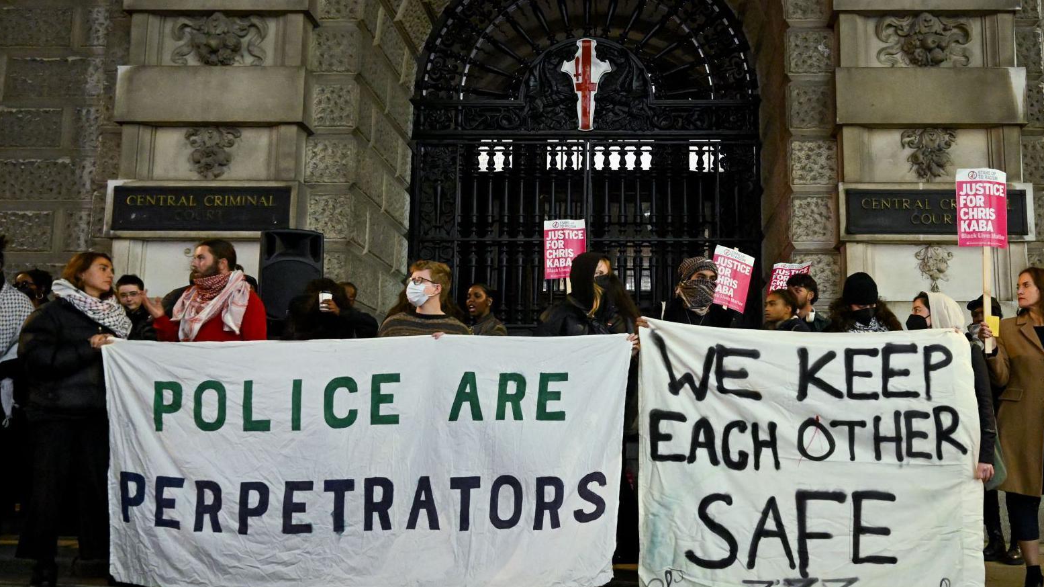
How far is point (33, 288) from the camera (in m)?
7.930
